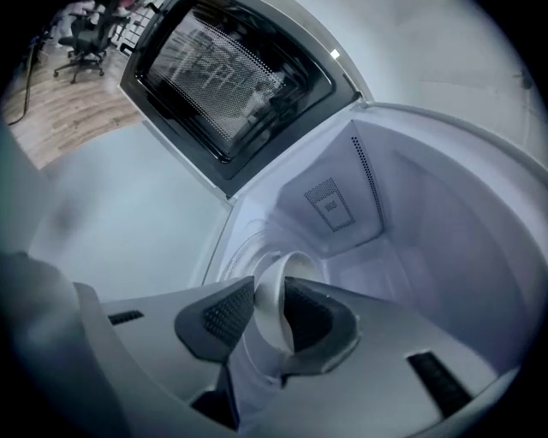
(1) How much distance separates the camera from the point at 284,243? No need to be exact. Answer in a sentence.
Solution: The range from the camera to the point at 284,243 is 21cm.
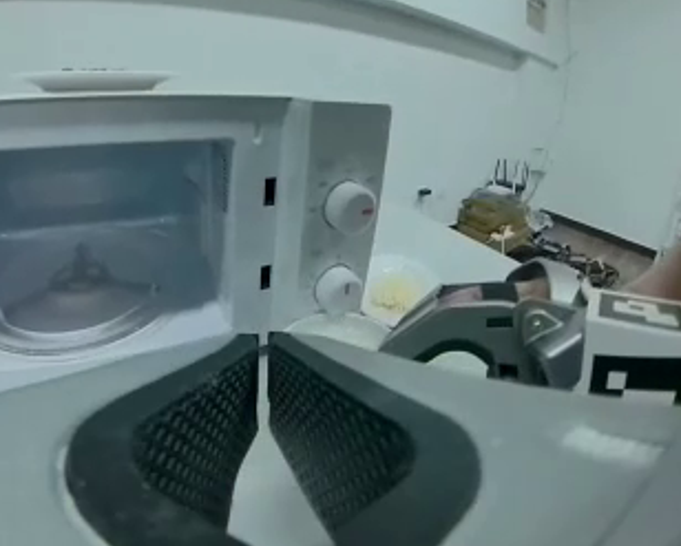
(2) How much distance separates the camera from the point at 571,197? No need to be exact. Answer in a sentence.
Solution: The range from the camera to the point at 571,197 is 307cm.
